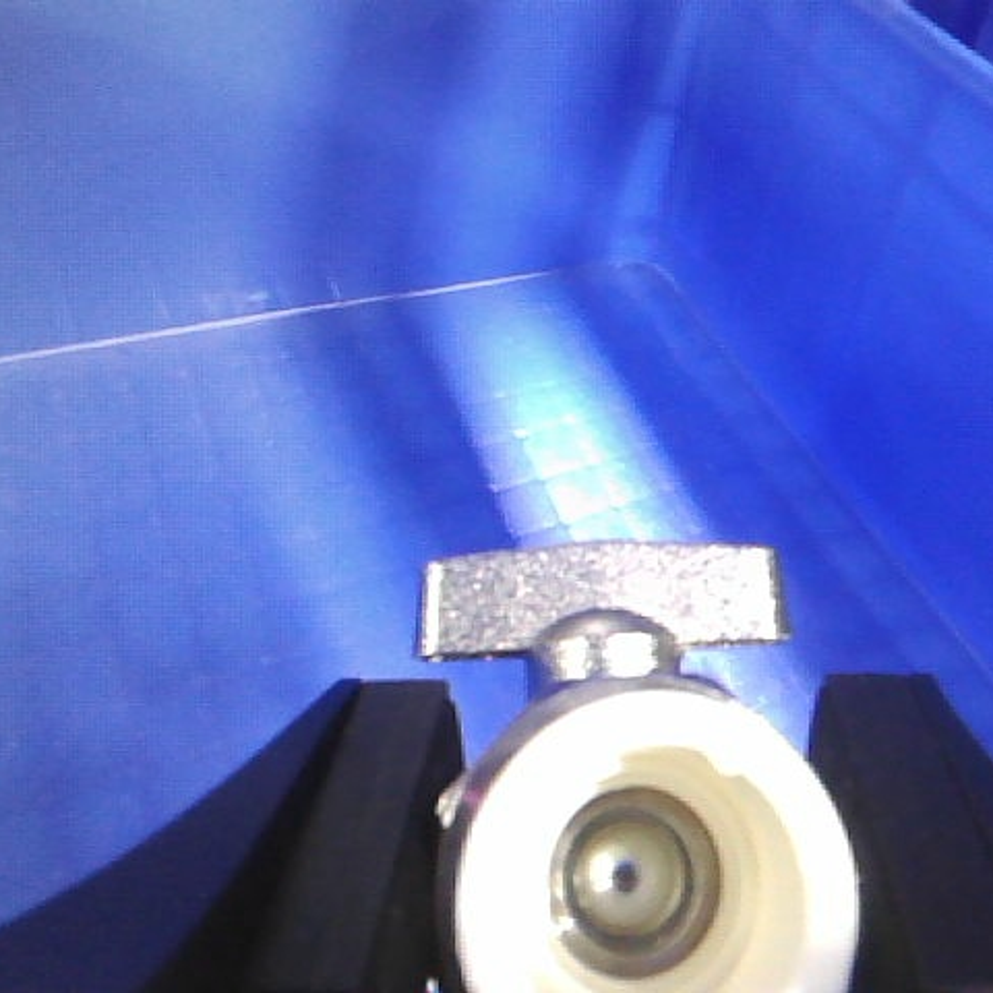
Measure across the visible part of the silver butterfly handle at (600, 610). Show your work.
Real size ≈ 3.9 cm
Endpoints: (420, 624), (781, 596)
Apparent size = √((781 - 420)² + (624 - 596)²) = 362 px
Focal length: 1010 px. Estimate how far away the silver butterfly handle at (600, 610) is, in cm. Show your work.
Depth = focal length × real size / apparent size = 1010 × 3.9 / 362 = 10.9 cm
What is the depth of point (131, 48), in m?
0.300
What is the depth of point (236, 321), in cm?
38.1
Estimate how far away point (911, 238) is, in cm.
32.7
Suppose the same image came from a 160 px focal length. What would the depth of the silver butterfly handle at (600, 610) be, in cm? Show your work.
Depth = focal length × real size / apparent size = 160 × 3.9 / 362 = 1.7 cm
